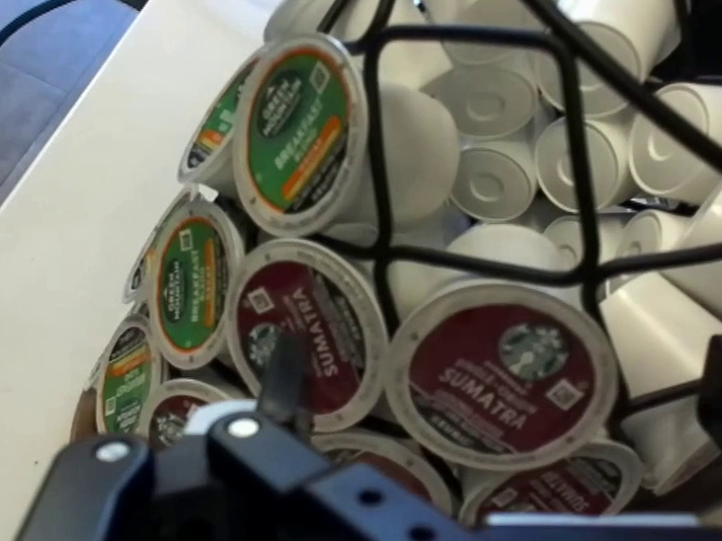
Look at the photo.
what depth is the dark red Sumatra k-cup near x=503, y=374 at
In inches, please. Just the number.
6.1
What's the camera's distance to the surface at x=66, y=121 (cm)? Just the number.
43.0
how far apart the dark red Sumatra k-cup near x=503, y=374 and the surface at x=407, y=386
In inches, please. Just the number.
0.8
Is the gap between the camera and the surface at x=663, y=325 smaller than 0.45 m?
yes
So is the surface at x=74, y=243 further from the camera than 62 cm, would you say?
no
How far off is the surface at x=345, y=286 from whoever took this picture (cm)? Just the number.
16.8
